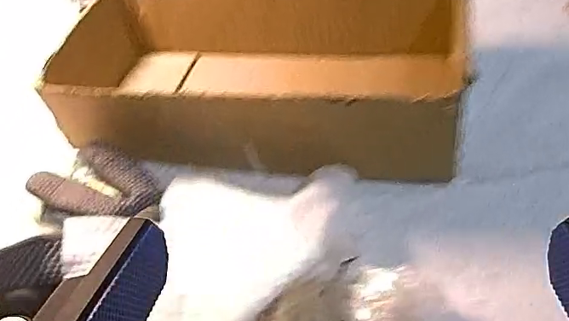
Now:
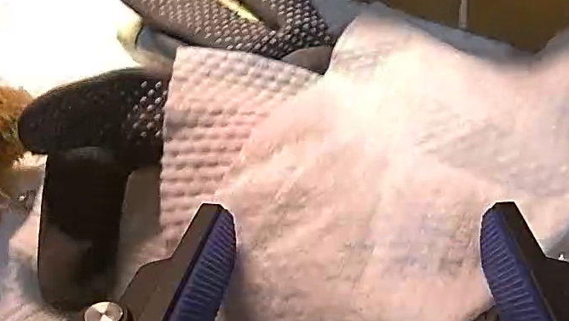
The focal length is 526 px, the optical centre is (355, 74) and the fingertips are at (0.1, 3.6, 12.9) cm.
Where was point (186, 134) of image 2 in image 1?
[76, 269]
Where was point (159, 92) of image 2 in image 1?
[58, 247]
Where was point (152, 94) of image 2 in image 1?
[55, 249]
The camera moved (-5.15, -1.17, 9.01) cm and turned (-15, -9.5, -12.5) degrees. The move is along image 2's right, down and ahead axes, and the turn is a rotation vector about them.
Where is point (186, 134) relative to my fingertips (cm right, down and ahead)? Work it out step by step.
In image 1: (76, 269)
Lens distortion: too large to triangulate
Estimated depth ≈ 14.3 cm
Right of the camera ≈ -4.8 cm
Down from the camera ≈ 1.7 cm
From the fingertips = (right, down, depth) - fingertips = (-4.8, 1.7, 14.3) - (0.1, 3.6, 12.9) = (-4.9, -1.9, 1.4) cm
If I closed now, would that point be between the fingertips? no
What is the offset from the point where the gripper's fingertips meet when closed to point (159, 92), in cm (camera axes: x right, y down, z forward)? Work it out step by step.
In image 1: (58, 247)
Lens distortion: too large to triangulate
Estimated depth ≈ 15.2 cm
Right of the camera ≈ -6.0 cm
Down from the camera ≈ 0.6 cm
From the fingertips = (right, down, depth) - fingertips = (-6.0, 0.6, 15.2) - (0.1, 3.6, 12.9) = (-6.1, -3.0, 2.3) cm
If I closed now, would that point be between the fingertips? no
